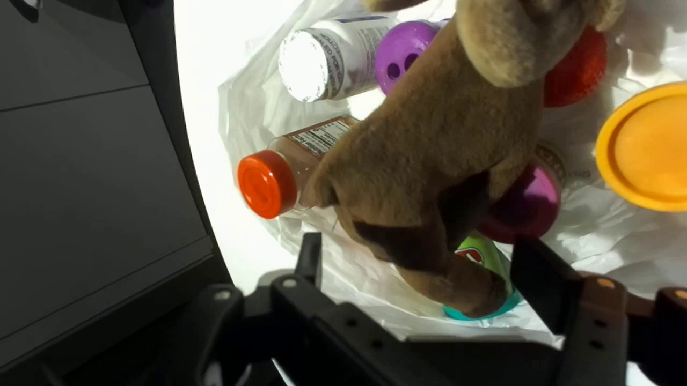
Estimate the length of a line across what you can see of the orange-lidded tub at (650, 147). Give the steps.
Actual size ≈ 4.6 cm
Edges: (640, 93), (640, 206)
Apparent size = 206 - 93 = 113 px
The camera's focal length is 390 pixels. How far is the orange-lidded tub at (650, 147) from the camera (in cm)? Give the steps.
Distance = focal length * actual size / apparent size = 390 * 4.6 / 113 = 15.9 cm
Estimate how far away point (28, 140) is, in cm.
178.0
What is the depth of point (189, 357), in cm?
8.7
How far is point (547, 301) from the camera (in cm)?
13.4
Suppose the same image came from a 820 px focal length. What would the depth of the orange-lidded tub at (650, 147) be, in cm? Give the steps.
Distance = focal length * actual size / apparent size = 820 * 4.6 / 113 = 33.4 cm
